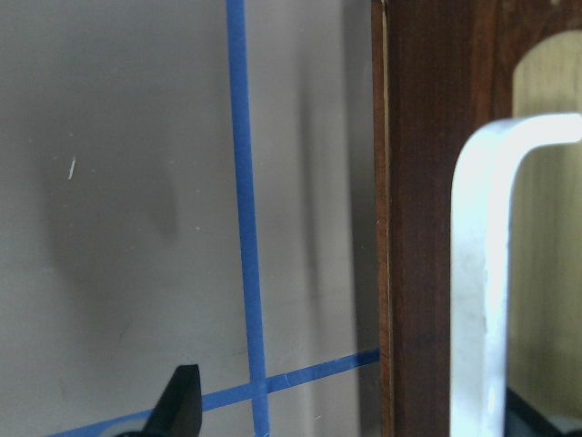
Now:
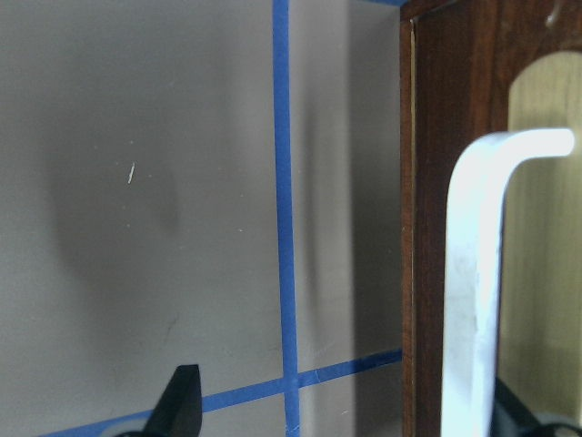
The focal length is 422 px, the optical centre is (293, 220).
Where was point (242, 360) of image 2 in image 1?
[204, 366]
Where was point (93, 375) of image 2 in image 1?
[38, 387]
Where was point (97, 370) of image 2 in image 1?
[43, 382]
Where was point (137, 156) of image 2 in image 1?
[78, 150]
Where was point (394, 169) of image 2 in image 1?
[366, 160]
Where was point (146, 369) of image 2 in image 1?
[98, 378]
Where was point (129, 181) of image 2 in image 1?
[70, 178]
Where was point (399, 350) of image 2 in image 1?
[376, 350]
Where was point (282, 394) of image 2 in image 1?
[249, 400]
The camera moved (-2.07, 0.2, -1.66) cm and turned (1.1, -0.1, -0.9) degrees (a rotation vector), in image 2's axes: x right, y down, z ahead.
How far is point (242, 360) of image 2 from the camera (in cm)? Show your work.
Same point in image 1: (204, 366)
Lens distortion: small
With the camera's turn undone = (204, 366) rotated by (-1.1, 0.1, 0.9) degrees = (202, 374)
Disparity in x = 202 - 242 = -40 px
Pixels from centre = 202 - 293 = -91 px
Depth = (focal length * move right - pixels from centre * move ahead) / disparity = (422 * (-2.07) - (-91) * (-1.66)) / (-40) = (-873.54 - 151.06) / (-40) = -1024.6 / (-40) = 25.6 cm
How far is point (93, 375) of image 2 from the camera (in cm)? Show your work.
Same point in image 1: (38, 387)
Lens distortion: small
With the camera's turn undone = (38, 387) rotated by (-1.1, 0.1, 0.9) degrees = (34, 392)
Disparity in x = 34 - 93 = -59 px
Pixels from centre = 34 - 293 = -259 px
Depth = (focal length * move right - pixels from centre * move ahead) / disparity = (422 * (-2.07) - (-259) * (-1.66)) / (-59) = (-873.54 - 429.94) / (-59) = -1303.48 / (-59) = 22.1 cm
